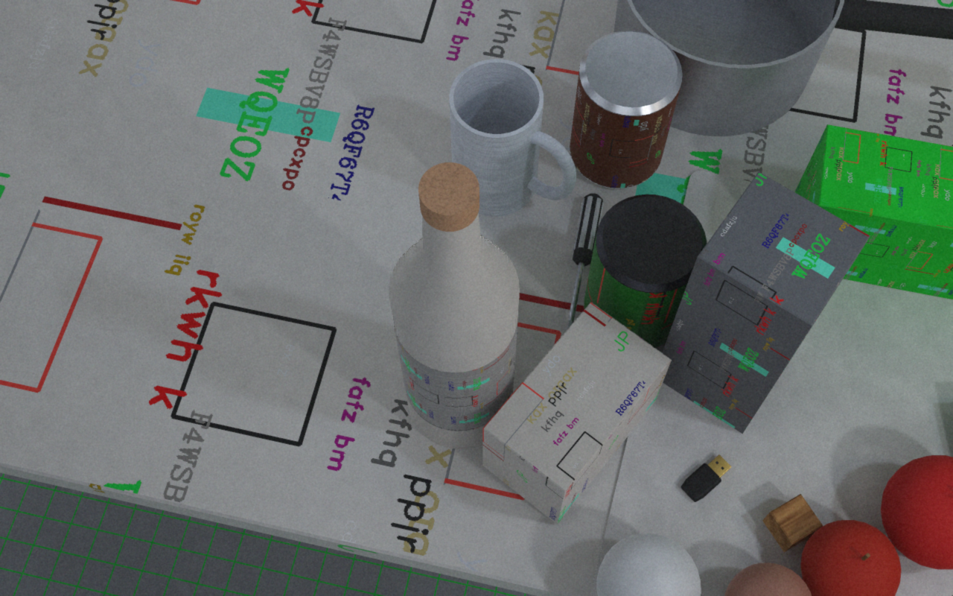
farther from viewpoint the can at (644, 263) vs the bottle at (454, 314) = the can
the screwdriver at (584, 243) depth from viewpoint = 878 mm
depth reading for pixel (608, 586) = 732 mm
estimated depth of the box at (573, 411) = 746 mm
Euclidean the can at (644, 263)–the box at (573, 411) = 108 mm
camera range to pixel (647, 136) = 848 mm
